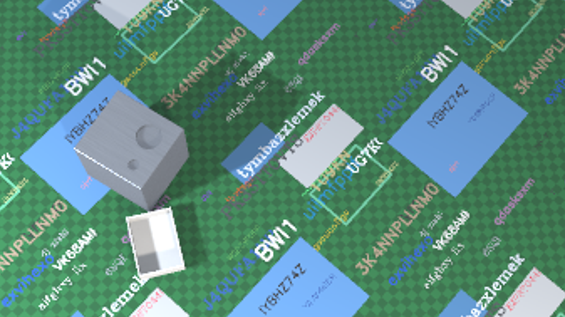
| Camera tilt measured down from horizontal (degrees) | 68 deg |
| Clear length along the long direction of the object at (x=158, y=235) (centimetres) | 6.4 centimetres |
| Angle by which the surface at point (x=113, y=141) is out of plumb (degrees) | 90 deg |
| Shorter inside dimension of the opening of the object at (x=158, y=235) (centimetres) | 4.5 centimetres |
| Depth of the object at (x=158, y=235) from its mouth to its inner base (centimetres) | 1.4 centimetres |
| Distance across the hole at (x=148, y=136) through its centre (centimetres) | 2.7 centimetres |
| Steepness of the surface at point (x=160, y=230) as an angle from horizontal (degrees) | 0 deg |
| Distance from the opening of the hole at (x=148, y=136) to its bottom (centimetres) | 0.4 centimetres |
